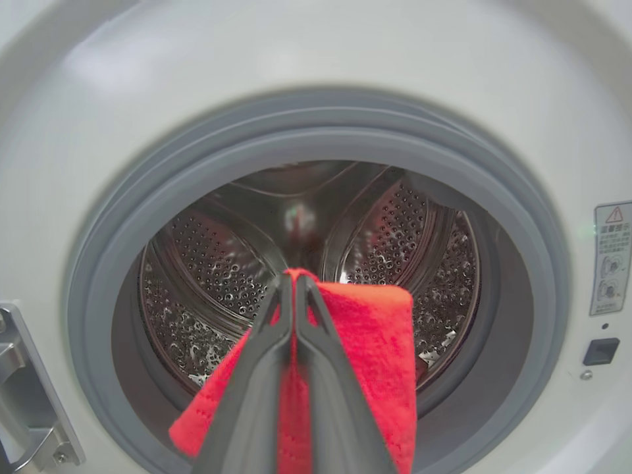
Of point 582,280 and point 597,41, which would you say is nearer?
point 597,41

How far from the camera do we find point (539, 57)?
156 millimetres

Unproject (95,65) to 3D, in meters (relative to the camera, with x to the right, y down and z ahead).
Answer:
(-0.099, -0.077, 0.138)

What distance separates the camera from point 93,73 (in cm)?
13.9

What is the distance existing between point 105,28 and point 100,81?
0.87 inches

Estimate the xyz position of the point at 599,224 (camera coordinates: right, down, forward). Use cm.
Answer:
(16.5, -0.7, 19.0)

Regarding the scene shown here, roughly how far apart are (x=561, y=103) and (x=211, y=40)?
17.0 cm

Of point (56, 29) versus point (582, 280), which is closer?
point (56, 29)

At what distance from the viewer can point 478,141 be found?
0.540 ft

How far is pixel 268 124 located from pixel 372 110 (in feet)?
0.160

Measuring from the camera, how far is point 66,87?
0.455ft

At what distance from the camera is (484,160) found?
0.168 m

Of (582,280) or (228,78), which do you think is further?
(582,280)

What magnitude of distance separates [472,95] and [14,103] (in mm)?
213

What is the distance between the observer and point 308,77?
5.84 inches

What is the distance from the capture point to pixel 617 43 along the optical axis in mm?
146

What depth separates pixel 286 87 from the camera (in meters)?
0.149

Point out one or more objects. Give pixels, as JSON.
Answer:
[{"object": "red garment", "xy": [377, 349]}]
